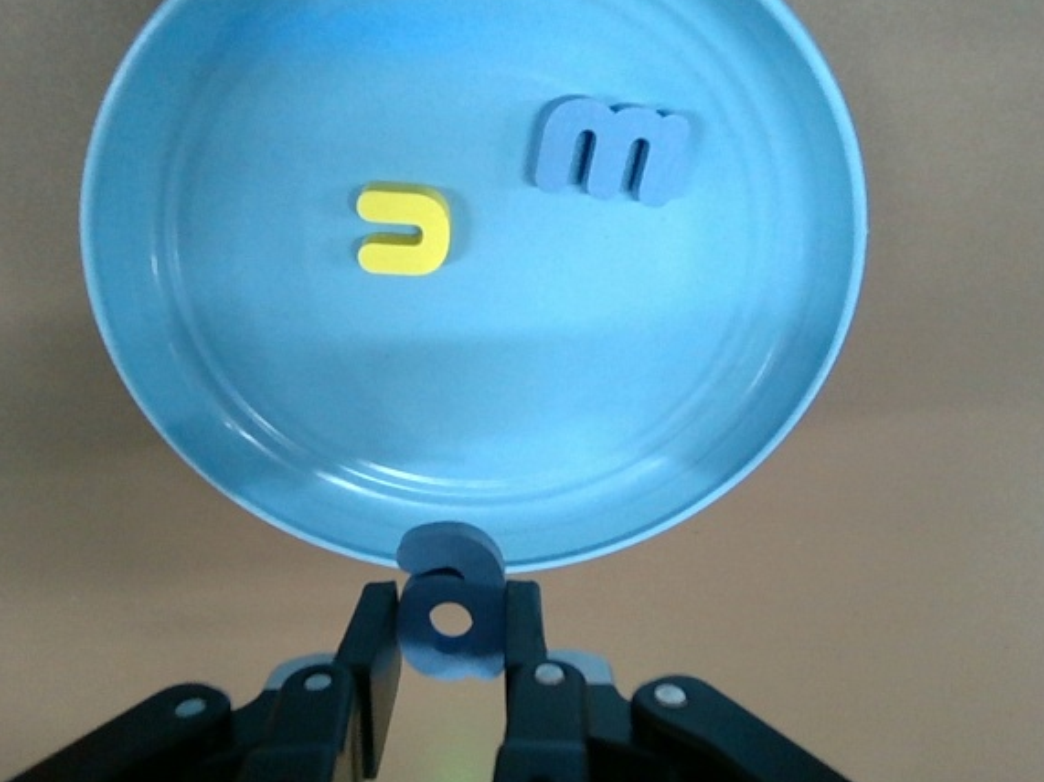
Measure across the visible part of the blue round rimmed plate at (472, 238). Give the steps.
Real size ≈ 19.2 cm
Edge pixels: (83, 244), (865, 244)
Apparent size = 865 - 83 = 782 px
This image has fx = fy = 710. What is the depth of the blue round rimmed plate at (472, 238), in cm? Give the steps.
Distance = focal length · real size / apparent size = 710 · 19.2 / 782 = 17.4 cm
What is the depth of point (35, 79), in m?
0.17
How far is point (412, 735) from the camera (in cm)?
34.4
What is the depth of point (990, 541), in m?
0.27
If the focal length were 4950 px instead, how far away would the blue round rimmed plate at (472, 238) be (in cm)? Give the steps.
Distance = focal length · real size / apparent size = 4950 · 19.2 / 782 = 121.5 cm
